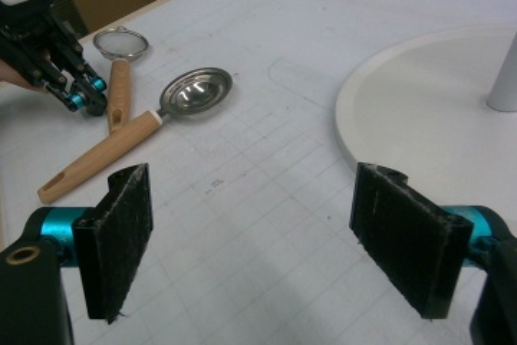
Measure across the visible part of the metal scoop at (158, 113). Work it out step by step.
Actual span ≈ 17.8 cm
Opposite edges: (59, 172), (226, 73)
Apparent span = √((226 - 59)² + (172 - 73)²) = 194 px
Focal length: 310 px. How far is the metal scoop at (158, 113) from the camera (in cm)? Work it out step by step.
Distance from the camera = focal length · actual span / apparent span = 310 · 17.8 / 194 = 28.4 cm
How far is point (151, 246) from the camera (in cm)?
21.1
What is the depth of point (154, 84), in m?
0.360
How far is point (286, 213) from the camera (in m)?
0.201
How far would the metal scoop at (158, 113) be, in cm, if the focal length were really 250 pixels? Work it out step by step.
Distance from the camera = focal length · actual span / apparent span = 250 · 17.8 / 194 = 22.9 cm
